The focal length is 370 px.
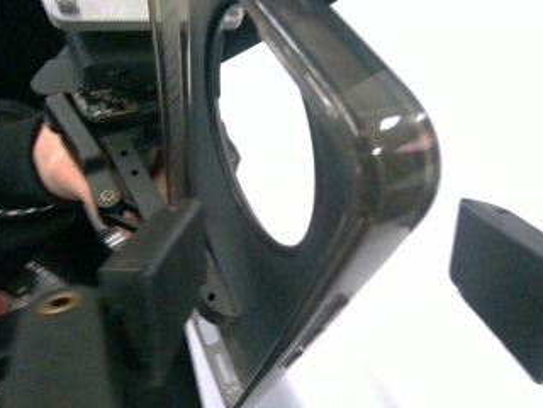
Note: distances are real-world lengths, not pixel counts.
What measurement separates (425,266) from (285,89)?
23.7 centimetres

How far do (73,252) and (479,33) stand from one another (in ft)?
1.475

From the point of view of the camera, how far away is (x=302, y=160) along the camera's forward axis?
311 mm

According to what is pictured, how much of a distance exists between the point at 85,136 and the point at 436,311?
19.6cm

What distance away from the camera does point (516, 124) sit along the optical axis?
251mm

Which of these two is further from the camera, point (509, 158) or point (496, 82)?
point (496, 82)

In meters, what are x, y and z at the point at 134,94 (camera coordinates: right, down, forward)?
(-0.059, -0.047, 0.162)

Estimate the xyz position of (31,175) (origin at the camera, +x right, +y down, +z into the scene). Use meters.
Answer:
(-0.144, -0.017, 0.229)

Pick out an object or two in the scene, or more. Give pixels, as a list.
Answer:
- case (335, 170)

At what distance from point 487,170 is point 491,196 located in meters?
0.021

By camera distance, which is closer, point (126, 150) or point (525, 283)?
point (525, 283)

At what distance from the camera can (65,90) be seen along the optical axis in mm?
158

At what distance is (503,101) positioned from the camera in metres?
0.268

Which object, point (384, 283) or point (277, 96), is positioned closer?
point (384, 283)

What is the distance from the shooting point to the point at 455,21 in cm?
34.1

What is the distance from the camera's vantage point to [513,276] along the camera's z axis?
7.2 centimetres

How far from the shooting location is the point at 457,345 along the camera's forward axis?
188 millimetres

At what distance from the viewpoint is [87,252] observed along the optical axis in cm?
40.4
